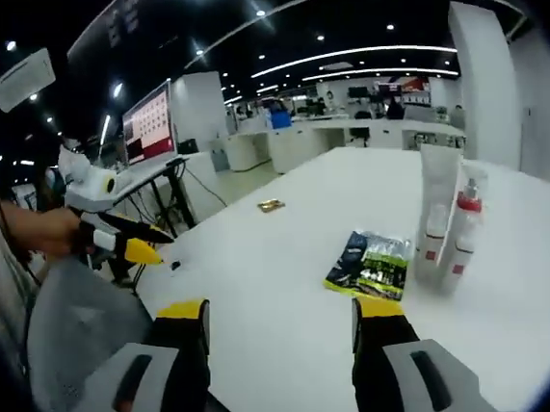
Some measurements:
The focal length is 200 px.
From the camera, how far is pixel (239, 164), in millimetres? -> 3819mm
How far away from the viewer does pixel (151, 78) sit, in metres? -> 3.356m
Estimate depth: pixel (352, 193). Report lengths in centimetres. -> 54.3cm
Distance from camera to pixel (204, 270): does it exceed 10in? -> yes
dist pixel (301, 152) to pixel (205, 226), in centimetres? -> 255.6cm
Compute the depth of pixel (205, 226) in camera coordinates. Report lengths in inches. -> 20.1in
